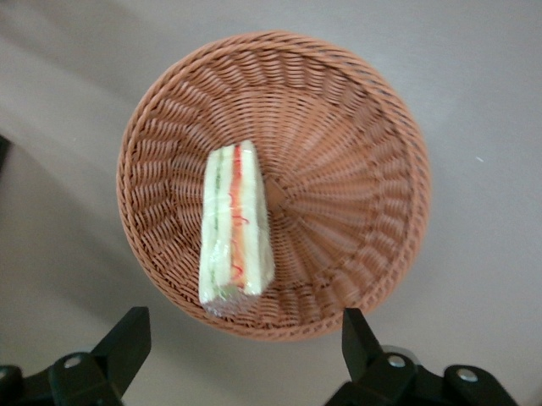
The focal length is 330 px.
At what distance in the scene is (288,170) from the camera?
337 millimetres

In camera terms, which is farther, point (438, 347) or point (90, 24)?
point (438, 347)

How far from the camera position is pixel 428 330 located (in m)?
0.37

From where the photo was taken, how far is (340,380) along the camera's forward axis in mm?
403

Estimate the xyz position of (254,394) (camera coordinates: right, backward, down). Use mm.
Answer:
(-24, -424, 243)

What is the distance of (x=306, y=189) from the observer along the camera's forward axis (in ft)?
1.11

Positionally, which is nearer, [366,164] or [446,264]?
[366,164]

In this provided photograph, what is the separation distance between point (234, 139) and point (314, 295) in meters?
0.18

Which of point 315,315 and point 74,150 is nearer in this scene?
point 315,315

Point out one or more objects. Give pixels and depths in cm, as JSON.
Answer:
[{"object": "basket", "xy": [373, 161], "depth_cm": 32.3}, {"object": "sandwich", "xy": [235, 227], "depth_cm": 27.5}]

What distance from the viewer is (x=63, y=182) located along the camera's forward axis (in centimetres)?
38.1

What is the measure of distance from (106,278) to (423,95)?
41.4 centimetres

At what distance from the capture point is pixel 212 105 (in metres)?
0.33

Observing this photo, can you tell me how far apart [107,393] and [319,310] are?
0.28 metres

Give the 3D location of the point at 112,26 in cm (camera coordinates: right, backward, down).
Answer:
(-16.4, -33.2, -18.4)

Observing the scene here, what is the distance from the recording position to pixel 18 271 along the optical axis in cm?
41.9

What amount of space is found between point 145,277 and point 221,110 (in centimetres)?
22.1

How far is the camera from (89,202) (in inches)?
15.12
